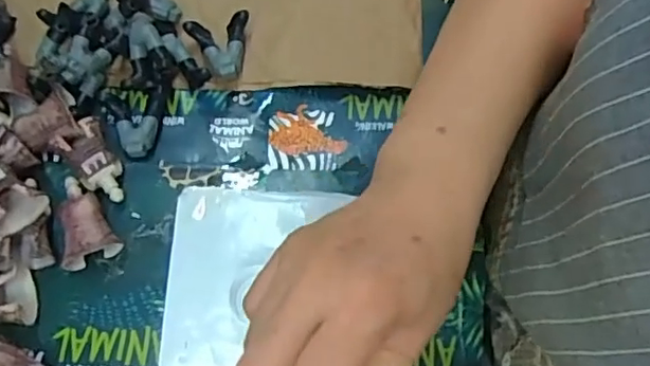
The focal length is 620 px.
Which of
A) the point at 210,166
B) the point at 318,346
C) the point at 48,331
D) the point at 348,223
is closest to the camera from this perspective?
the point at 318,346

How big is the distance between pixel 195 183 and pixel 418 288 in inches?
6.35

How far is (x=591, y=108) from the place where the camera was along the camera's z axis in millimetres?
223

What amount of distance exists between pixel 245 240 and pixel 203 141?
0.217ft

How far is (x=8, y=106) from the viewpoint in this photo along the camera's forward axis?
0.35 metres

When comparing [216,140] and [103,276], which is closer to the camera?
[103,276]

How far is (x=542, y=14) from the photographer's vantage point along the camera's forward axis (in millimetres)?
297

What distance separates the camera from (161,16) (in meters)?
0.38

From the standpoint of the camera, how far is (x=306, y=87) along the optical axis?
37.1 centimetres

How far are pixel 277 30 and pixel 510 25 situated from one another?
0.15m

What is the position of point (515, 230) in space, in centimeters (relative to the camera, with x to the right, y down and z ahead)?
(8.9, 2.2, 29.8)

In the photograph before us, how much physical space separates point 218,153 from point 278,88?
5.4 cm

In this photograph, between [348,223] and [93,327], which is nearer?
[348,223]

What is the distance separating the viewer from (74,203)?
12.89 inches

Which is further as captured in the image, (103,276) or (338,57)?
(338,57)

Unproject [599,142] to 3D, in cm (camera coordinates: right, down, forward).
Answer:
(9.4, -1.4, 21.7)

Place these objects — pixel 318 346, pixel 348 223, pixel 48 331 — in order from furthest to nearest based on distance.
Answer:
pixel 48 331 > pixel 348 223 > pixel 318 346

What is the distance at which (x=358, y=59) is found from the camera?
0.38m

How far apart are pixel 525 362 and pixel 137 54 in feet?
0.88

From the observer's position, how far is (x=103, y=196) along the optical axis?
34.0 cm

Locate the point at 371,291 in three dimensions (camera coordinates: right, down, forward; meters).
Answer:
(0.017, 0.040, 0.234)

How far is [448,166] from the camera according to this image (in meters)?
0.27

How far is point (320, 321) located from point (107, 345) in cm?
14.2
